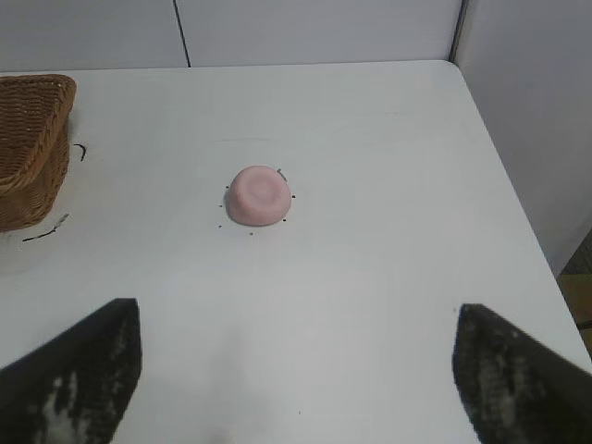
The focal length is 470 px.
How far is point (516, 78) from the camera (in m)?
0.666
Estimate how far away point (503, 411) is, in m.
0.098
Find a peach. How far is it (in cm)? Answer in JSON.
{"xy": [259, 195], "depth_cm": 47.1}
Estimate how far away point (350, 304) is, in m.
0.412
